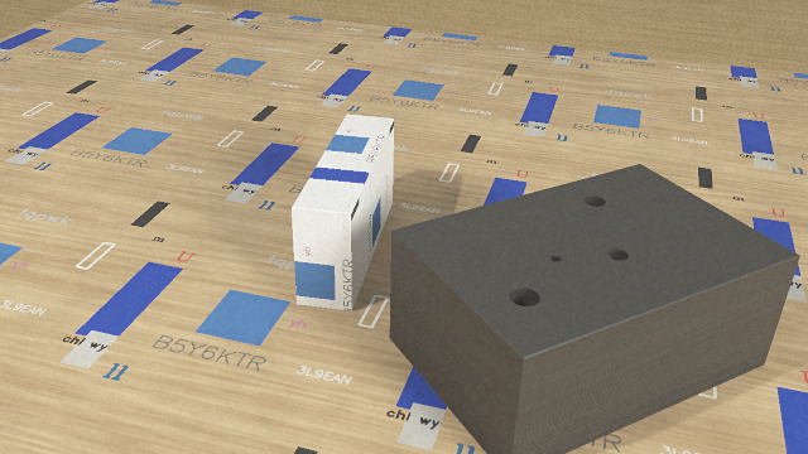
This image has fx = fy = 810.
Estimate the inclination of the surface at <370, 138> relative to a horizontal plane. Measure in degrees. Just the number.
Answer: 0
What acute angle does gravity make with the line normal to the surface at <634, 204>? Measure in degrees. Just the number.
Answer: 0
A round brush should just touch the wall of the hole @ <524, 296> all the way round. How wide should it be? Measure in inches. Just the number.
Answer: 0.6
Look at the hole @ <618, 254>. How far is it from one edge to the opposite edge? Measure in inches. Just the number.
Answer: 0.4
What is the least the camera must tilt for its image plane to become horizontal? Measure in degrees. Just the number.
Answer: 59
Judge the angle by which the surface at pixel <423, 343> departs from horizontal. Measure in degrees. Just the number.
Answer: 90
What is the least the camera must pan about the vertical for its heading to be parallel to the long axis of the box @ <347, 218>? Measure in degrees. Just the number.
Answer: 9
